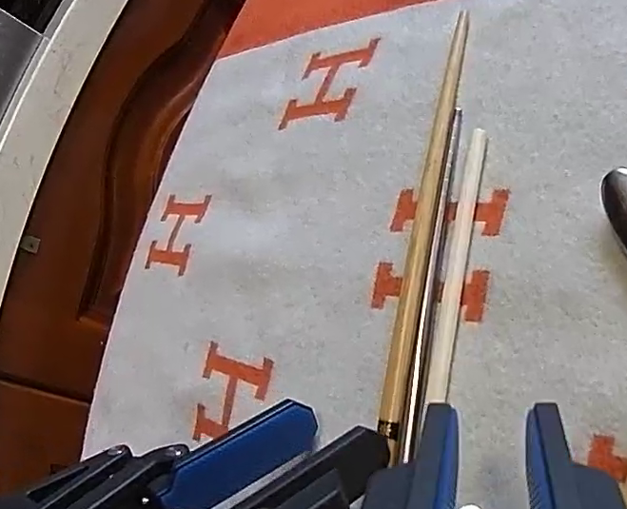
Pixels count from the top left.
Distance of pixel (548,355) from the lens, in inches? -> About 5.9 inches.
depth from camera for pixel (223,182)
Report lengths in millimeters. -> It's about 301 millimeters away.
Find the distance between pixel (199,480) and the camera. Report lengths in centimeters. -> The camera is 17.0 centimeters from pixel (199,480).
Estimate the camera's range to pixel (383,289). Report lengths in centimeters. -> That's 20.0 centimeters.
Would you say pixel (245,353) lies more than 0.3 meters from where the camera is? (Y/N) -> N.
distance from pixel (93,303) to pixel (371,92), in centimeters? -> 27.9 centimeters or so.
